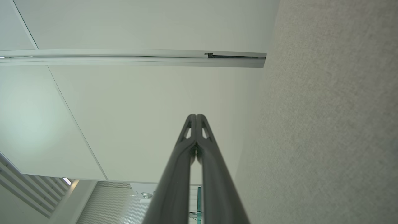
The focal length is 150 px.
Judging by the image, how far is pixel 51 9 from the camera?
1.849 feet

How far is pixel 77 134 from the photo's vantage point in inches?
36.73

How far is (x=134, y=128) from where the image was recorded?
901 mm

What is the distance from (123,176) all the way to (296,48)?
4.528 feet

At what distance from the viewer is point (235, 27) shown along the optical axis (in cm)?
58.4

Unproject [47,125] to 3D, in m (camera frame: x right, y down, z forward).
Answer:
(-0.928, 0.095, 0.900)

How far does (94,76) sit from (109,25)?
0.838 ft

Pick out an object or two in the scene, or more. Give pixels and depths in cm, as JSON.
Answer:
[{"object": "tabletop", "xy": [326, 140], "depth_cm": 16.6}]

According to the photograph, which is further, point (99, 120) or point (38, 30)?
point (99, 120)

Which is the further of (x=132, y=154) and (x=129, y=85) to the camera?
(x=132, y=154)

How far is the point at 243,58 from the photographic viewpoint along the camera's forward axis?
2.166 ft

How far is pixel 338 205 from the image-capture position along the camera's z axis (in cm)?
14.9

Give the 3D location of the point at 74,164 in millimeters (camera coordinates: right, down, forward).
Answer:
(-929, 409, 1107)

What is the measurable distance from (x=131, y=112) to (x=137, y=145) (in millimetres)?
262

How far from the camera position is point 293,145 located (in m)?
0.226

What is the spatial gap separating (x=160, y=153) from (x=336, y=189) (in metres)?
0.985

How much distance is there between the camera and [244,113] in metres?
0.818

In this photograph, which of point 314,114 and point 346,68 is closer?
point 346,68
